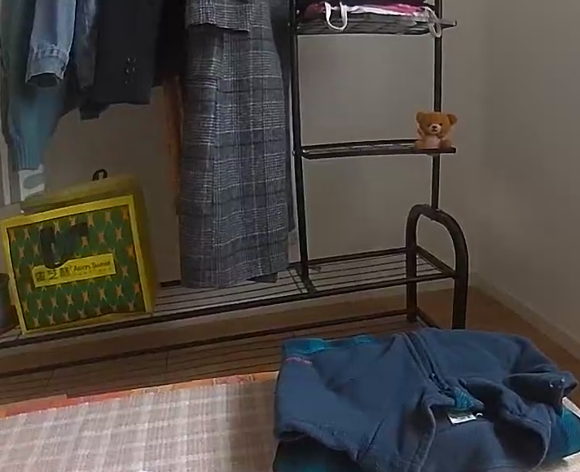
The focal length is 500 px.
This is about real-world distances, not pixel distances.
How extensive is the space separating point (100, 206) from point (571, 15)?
127.9cm

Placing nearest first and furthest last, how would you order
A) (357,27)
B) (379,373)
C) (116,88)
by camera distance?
1. (379,373)
2. (116,88)
3. (357,27)

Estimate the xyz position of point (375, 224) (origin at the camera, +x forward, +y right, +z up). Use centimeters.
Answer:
(165.8, 28.4, 4.0)

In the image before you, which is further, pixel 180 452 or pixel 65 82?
pixel 65 82

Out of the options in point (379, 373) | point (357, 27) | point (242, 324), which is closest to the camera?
point (379, 373)

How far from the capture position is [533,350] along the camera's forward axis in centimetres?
51.6

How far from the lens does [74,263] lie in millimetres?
1038

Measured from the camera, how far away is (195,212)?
0.966 m

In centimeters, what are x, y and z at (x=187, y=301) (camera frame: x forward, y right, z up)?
(119.5, -25.0, -15.1)

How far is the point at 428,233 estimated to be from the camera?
1515 mm

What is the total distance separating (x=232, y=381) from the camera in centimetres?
65.6

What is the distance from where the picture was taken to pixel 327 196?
5.328 feet

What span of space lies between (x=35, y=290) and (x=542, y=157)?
4.566 feet

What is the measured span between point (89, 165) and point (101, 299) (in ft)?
1.317

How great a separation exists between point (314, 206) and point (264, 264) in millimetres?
582

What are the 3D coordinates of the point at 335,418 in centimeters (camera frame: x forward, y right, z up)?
(44.4, 4.0, -17.0)

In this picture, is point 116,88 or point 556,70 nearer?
point 116,88

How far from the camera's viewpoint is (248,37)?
37.21 inches

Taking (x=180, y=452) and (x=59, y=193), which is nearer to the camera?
(x=180, y=452)

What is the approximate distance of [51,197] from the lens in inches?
42.02

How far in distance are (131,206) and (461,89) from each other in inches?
46.16

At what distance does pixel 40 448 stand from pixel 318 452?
36.6 centimetres

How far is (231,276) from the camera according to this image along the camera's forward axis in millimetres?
1011
